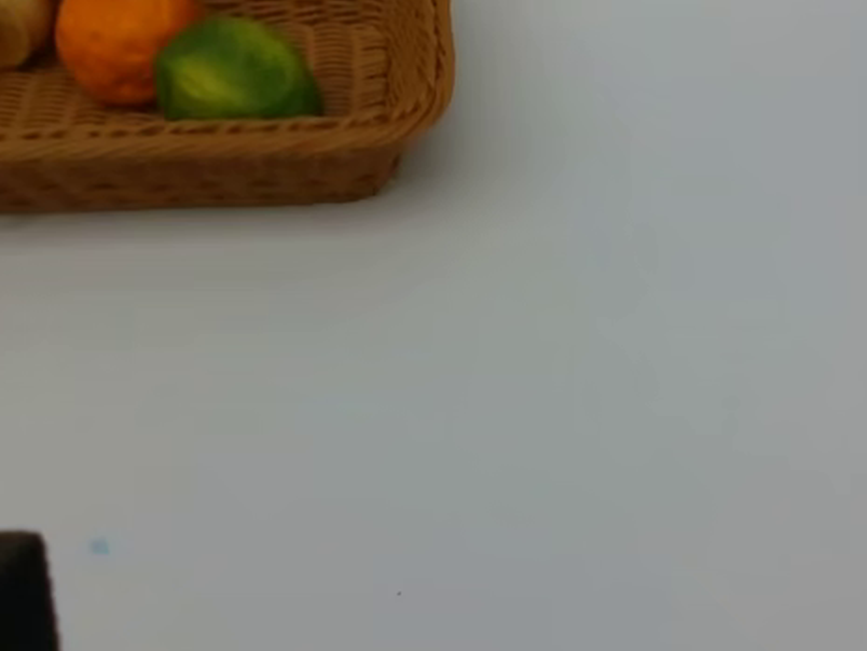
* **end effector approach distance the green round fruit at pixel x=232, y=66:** 41 cm
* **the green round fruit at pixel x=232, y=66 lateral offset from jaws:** 9 cm to the left
